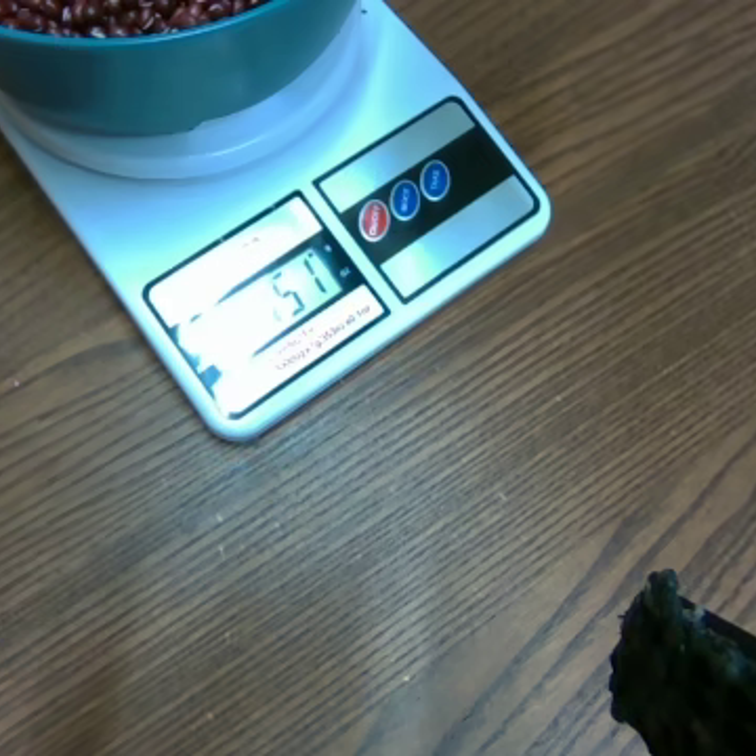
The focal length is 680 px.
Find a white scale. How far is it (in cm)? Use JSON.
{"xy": [286, 229], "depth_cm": 24.2}
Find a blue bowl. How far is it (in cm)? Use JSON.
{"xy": [141, 85], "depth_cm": 18.3}
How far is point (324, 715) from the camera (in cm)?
21.6
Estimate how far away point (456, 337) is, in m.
0.254
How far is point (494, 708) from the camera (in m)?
0.219
